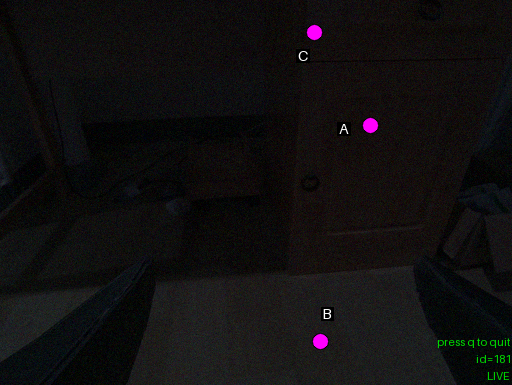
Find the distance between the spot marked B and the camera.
682 millimeters
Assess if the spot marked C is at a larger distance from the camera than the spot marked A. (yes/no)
no
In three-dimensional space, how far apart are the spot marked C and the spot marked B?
613 millimeters
